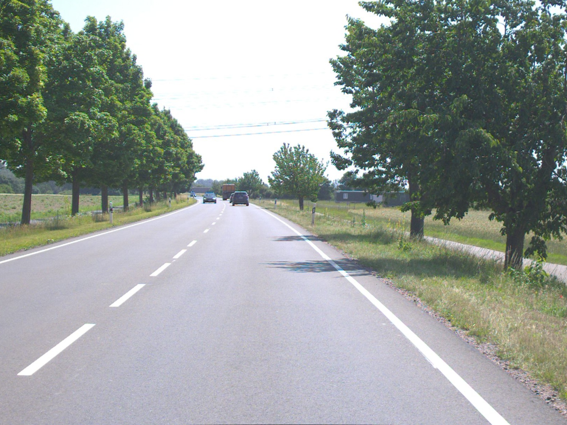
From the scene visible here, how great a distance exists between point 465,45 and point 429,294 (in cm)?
977

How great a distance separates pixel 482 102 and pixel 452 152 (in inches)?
52.0

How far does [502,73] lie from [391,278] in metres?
6.10

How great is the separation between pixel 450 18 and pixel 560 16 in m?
2.40

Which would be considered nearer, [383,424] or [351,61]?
[383,424]

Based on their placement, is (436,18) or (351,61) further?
(351,61)

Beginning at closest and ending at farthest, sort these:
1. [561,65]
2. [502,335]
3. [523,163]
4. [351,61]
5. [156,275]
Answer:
[502,335]
[156,275]
[523,163]
[561,65]
[351,61]

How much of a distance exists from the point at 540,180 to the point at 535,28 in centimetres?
328

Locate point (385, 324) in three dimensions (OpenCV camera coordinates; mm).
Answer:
(1171, 1288, 14015)

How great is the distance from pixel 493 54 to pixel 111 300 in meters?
12.1

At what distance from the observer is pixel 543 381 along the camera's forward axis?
10.0 meters

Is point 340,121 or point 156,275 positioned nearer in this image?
point 156,275

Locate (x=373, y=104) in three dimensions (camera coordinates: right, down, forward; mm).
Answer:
(3027, -3606, 40711)

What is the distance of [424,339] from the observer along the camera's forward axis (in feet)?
41.4

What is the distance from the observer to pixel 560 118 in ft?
84.6

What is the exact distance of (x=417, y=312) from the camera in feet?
50.5

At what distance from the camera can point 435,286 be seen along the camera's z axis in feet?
63.6

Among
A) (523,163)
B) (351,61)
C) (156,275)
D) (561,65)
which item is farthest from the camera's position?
(351,61)

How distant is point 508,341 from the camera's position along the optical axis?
41.0 feet

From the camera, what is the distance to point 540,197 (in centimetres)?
2626

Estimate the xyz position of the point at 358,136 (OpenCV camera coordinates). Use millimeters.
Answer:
(2759, -2773, 44523)

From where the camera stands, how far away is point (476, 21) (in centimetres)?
2573

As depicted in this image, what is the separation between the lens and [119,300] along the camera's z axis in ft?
54.9
